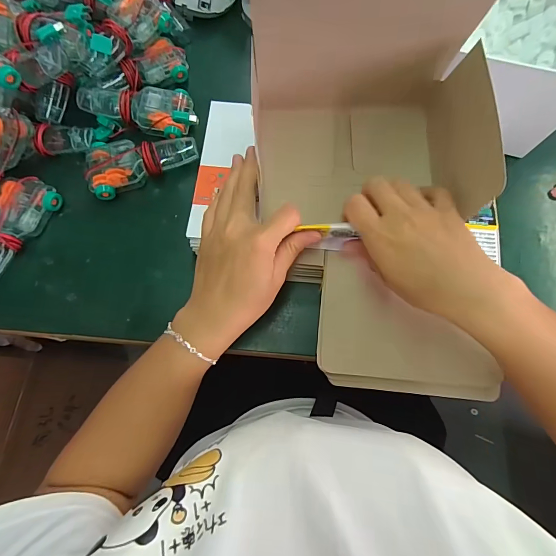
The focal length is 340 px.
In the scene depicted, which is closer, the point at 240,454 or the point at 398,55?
the point at 240,454

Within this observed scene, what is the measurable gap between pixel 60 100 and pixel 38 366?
1.758 ft

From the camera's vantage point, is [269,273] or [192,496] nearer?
[192,496]

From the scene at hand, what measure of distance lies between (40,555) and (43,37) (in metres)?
0.407

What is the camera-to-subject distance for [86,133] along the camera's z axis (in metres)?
0.378

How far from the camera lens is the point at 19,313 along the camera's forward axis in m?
0.348

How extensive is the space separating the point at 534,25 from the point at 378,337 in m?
0.413

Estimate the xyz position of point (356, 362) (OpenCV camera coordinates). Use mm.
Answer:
(76, 80, 333)

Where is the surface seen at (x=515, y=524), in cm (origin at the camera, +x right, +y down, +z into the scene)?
(12.8, 13.2, 19.4)

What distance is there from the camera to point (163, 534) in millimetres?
185

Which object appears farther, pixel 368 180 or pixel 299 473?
pixel 368 180

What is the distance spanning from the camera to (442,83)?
30.0 cm

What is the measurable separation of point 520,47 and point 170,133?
43.4 cm

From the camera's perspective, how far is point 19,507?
0.245 m

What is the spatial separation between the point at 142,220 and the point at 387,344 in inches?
11.52

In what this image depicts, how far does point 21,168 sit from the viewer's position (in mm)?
372

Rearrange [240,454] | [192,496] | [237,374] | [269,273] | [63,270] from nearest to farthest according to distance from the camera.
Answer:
[192,496] → [240,454] → [269,273] → [63,270] → [237,374]

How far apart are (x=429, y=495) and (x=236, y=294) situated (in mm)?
172

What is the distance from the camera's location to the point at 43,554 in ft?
0.700

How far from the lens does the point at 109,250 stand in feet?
1.209

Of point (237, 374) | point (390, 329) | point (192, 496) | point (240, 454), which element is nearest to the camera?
point (192, 496)

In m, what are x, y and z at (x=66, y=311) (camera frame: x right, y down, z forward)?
(-0.217, 0.033, 0.355)

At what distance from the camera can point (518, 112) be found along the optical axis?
371mm
